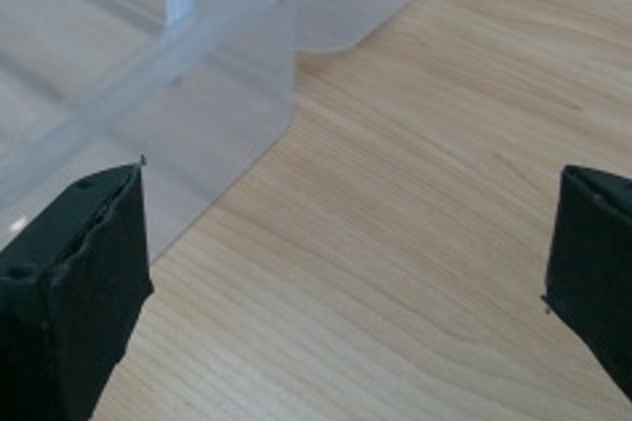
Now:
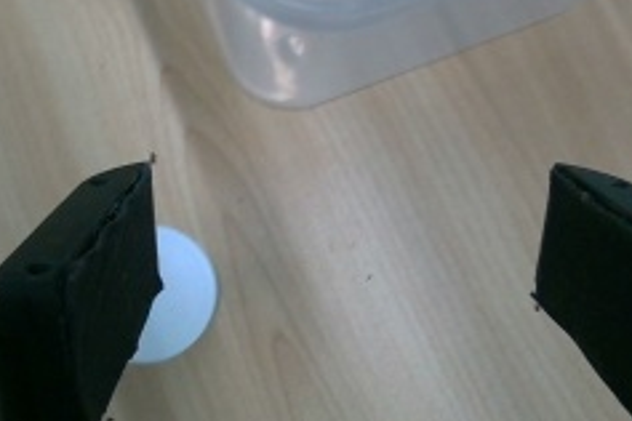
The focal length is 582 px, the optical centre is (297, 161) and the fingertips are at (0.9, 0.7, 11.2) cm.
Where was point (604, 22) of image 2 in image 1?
[323, 121]
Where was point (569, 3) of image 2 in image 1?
[289, 122]
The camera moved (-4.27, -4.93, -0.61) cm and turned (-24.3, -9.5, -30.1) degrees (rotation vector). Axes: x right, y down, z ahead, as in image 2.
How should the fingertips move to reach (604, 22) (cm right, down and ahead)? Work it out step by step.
Match in image 1: (323, 121)
Lens distortion: small
Without the rotation = (323, 121) rotated by (24.3, 9.5, 30.1) degrees = (517, -93)
Disparity in y = -93 - 22 = -115 px
Pixels from centre = -93 - 161 = -254 px
Depth = (focal length × move down - pixels from centre × move ahead) / disparity = (582 × (-4.93) - (-254) × (-0.61)) / (-115) = (-2869.26 - 154.94) / (-115) = -3024.2 / (-115) = 26.3 cm
Right of the camera ≈ 14.0 cm
Down from the camera ≈ -6.4 cm
From the fingertips = (right, down, depth) - fingertips = (14.0, -6.4, 26.3) - (0.9, 0.7, 11.2) = (13.1, -7.1, 15.1) cm
Would the fingertips close on that exact spot? no
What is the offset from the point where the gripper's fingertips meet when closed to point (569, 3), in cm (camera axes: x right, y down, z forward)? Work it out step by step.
Match in image 1: (289, 122)
Lens distortion: small
Without the rotation = (289, 122) rotated by (24.3, 9.5, 30.1) degrees = (483, -112)
Disparity in y = -112 - 3 = -115 px
Pixels from centre = -112 - 161 = -273 px
Depth = (focal length × move down - pixels from centre × move ahead) / disparity = (582 × (-4.93) - (-273) × (-0.61)) / (-115) = (-2869.26 - 166.53) / (-115) = -3035.79 / (-115) = 26.4 cm
Right of the camera = (x - centre x) × depth / focal length = (569 - 297) × 26.4 / 582 = 12.3 cm
Down from the camera = (y - centre y) × depth / focal length = (3 - 161) × 26.4 / 582 = -7.2 cm
From the fingertips = (right, down, depth) - fingertips = (12.3, -7.2, 26.4) - (0.9, 0.7, 11.2) = (11.4, -7.9, 15.2) cm
Would the fingertips close on that exact spot? no
